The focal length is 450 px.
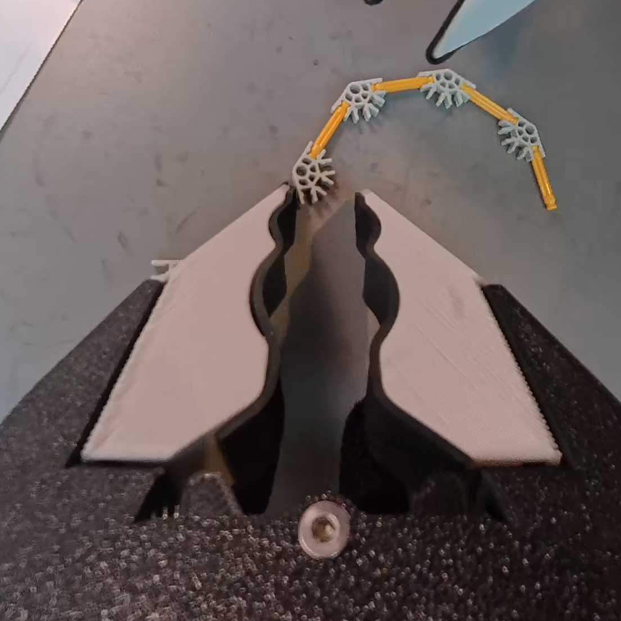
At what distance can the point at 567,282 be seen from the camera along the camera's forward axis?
0.165 metres

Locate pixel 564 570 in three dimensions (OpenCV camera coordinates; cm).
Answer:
(2.8, 2.7, 5.3)

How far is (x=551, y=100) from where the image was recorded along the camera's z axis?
16.7 cm

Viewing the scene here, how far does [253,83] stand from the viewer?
0.150 m

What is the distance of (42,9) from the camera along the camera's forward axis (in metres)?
0.141

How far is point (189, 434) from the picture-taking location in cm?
7.1

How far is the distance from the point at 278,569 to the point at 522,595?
26 mm

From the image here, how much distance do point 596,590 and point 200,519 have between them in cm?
4.5

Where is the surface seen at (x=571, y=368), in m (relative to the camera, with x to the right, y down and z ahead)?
(0.045, 0.009, 0.077)

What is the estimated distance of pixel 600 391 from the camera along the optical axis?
0.074m

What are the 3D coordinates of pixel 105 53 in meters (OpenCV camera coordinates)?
(-0.068, -0.087, 0.143)

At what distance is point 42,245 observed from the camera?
139 millimetres

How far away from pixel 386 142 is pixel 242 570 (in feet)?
0.463

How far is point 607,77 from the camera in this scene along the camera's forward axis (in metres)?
0.172

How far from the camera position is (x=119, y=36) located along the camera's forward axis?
14.4cm
